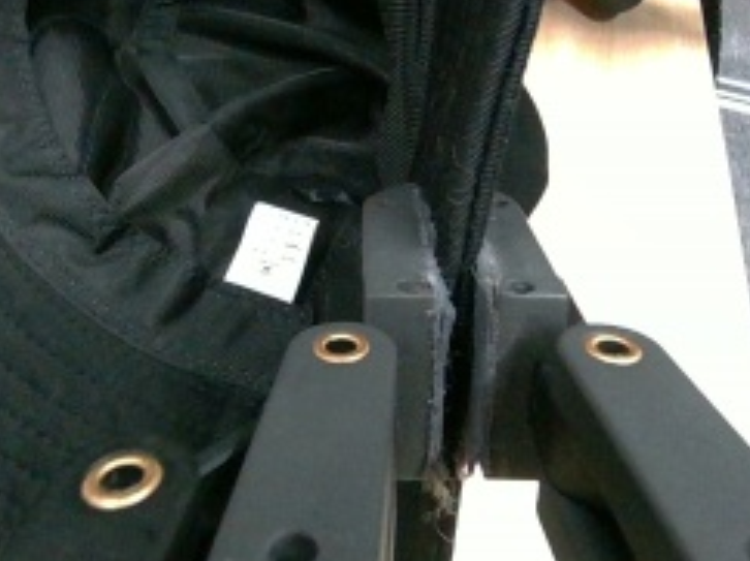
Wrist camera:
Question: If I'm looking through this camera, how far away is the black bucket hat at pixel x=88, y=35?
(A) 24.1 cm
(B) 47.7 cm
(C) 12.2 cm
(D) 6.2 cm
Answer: (A) 24.1 cm

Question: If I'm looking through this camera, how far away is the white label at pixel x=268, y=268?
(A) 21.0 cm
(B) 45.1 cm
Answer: (A) 21.0 cm

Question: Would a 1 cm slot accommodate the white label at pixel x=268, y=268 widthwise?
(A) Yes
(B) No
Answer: (B) No

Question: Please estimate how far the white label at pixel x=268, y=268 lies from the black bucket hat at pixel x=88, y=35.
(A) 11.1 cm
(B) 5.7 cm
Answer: (A) 11.1 cm

